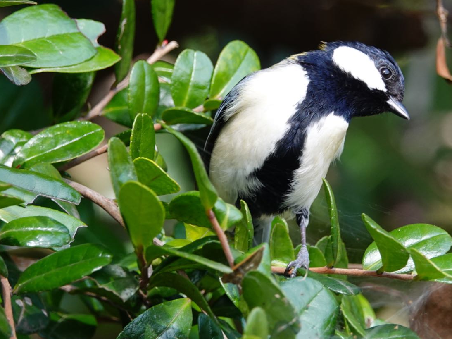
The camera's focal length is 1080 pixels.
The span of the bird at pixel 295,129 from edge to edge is five centimetres.
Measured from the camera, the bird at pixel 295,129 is thirty-nine centimetres away.
